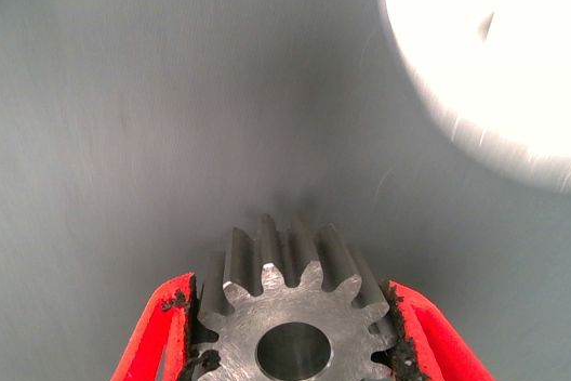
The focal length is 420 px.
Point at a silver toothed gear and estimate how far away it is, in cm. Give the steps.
Position in the image: (294, 305)
Opposite edges: (199, 312), (394, 340)
Span in the image = √((394 - 199)² + (340 - 312)²) = 197 px
Real span ≈ 3.7 cm
Depth = focal length · real span / span in the image = 420 · 3.7 / 197 = 7.9 cm
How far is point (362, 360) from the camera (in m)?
0.082
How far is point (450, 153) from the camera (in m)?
0.128
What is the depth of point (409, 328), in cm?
7.5
